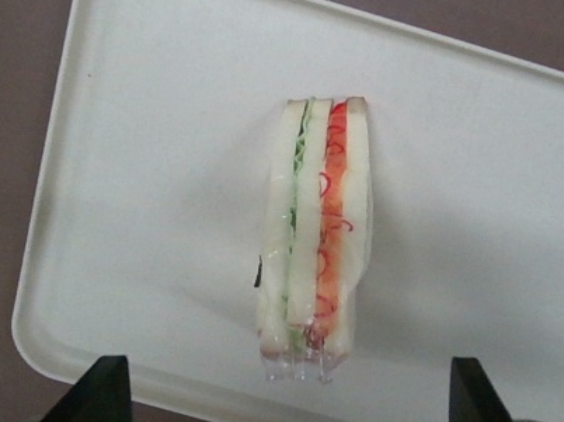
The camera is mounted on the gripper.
the depth at pixel column 125, row 142? [cm]
Roughly 33.1 cm.
Can you tell me whether pixel column 317, row 2 or the sandwich at column 319, row 246 is closer to the camera?
The sandwich at column 319, row 246.
Tell me the distance from the camera to pixel column 30, row 327. [cm]
Roughly 36.1 cm.
Is pixel column 375, row 387 in excess of 70 cm from the lens?
No.
What's the as-the-crow-flies distance from pixel column 125, row 142 to the sandwich at column 319, row 246? [cm]
Roughly 14.5 cm.
camera to pixel column 400, row 215 distance pls
[cm]
Roughly 32.0 cm.
Determine whether pixel column 521, row 254 is positioned at a distance of less than 70 cm from the camera.
Yes.
